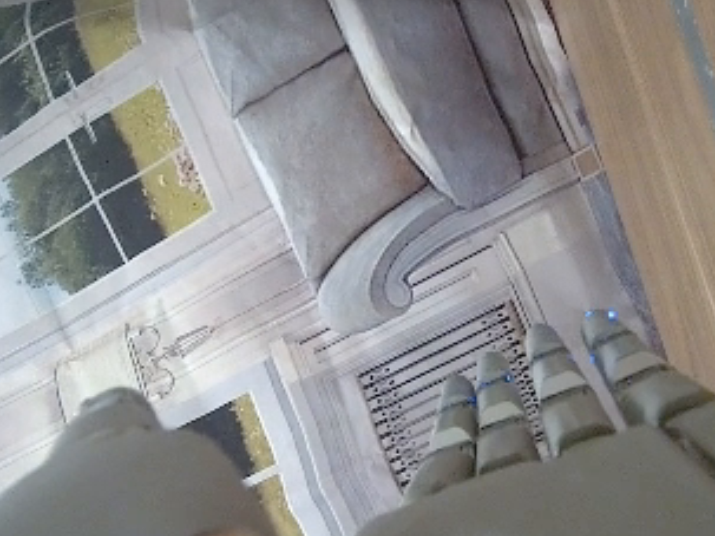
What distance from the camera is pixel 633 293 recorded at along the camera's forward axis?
1.644 feet

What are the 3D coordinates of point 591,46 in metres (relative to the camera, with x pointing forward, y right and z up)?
(0.452, 0.203, 0.175)

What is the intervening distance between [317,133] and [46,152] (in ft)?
1.081

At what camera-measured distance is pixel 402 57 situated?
578 millimetres

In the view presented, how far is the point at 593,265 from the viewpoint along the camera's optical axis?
0.516 meters

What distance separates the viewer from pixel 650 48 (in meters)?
0.335

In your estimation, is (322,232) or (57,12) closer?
(322,232)

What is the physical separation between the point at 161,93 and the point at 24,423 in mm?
397

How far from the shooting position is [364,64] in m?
0.587

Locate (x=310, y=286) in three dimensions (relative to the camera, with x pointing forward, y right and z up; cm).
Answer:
(59.5, -4.9, -2.1)

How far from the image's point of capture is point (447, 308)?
0.554 meters

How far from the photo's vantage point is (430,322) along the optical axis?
1.827 ft

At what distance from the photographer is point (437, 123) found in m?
0.563

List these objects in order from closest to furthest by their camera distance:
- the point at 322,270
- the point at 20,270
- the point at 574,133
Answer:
the point at 574,133 → the point at 322,270 → the point at 20,270

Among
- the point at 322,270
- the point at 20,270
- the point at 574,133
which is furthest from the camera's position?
the point at 20,270

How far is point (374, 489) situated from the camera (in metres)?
0.556

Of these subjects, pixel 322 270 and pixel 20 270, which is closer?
pixel 322 270

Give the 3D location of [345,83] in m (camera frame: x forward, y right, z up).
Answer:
(0.590, -0.008, 0.179)

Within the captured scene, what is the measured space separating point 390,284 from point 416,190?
97 millimetres

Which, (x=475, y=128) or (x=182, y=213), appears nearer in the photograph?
(x=475, y=128)

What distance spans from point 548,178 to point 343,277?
23.8 cm

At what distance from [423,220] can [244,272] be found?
21.1 centimetres

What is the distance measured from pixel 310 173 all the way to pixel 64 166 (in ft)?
0.977
